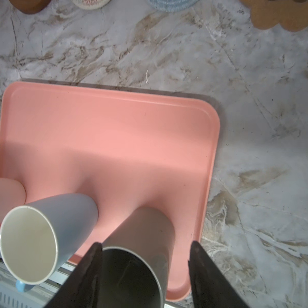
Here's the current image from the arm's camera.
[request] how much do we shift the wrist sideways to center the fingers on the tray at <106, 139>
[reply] left by 6.2 cm
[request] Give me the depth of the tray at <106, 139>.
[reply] roughly 28.1 cm
